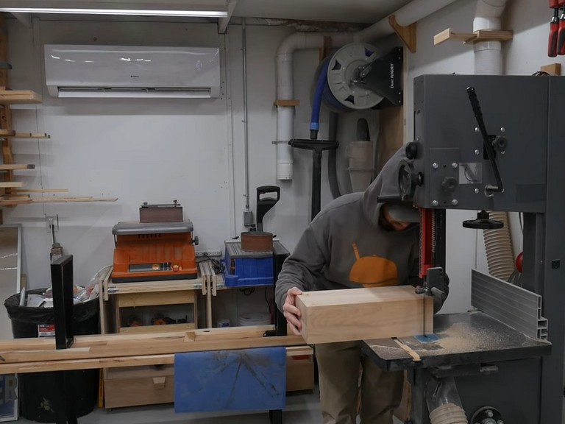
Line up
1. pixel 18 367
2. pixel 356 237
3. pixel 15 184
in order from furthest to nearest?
pixel 15 184 > pixel 18 367 > pixel 356 237

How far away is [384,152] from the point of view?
13.1 ft

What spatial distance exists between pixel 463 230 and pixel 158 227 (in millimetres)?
1845

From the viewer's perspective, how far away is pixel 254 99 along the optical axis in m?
4.11

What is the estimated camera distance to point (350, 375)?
2211 mm

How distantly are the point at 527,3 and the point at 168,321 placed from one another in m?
2.95

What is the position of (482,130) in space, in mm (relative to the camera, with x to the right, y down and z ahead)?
(540, -219, 1462)

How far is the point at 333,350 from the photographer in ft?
7.09

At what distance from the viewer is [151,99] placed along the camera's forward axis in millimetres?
3956

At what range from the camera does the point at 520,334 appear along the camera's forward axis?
63.2 inches

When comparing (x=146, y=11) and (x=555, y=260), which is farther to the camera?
(x=146, y=11)

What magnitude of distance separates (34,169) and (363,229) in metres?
2.73

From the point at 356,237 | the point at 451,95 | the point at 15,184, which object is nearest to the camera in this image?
the point at 451,95

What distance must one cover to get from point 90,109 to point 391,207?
280 centimetres

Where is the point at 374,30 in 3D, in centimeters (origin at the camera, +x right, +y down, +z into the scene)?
(63, -125, 378)

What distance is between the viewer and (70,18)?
12.7ft

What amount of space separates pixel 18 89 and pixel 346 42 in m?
2.32

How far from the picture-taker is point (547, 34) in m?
2.21

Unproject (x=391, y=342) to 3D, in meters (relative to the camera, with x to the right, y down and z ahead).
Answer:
(0.32, 0.38, 1.61)

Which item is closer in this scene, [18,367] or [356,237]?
[356,237]

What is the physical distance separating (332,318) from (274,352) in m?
1.35

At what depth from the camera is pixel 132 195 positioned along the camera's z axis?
4.02 m
